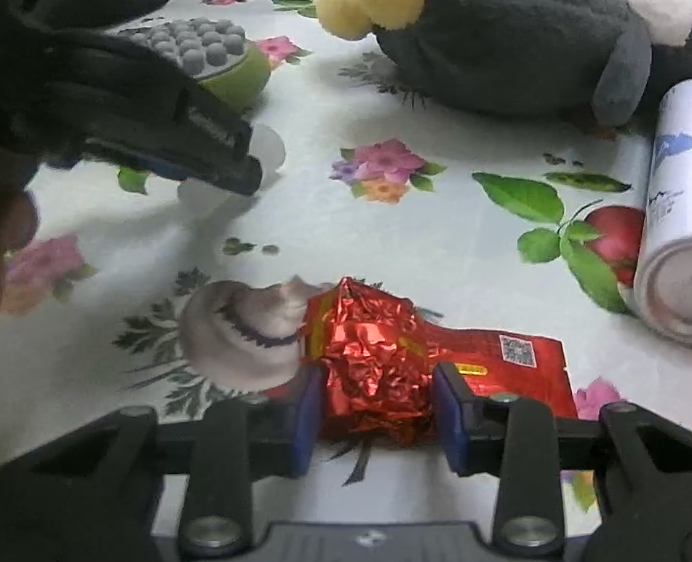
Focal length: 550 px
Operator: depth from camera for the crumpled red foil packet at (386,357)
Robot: around 0.171 meters
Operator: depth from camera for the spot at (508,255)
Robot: around 0.246 meters
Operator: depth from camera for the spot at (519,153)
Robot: around 0.306 meters
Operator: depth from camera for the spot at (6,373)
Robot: around 0.187 meters
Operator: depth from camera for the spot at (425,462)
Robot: around 0.168 meters
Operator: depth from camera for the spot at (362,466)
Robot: around 0.168 meters
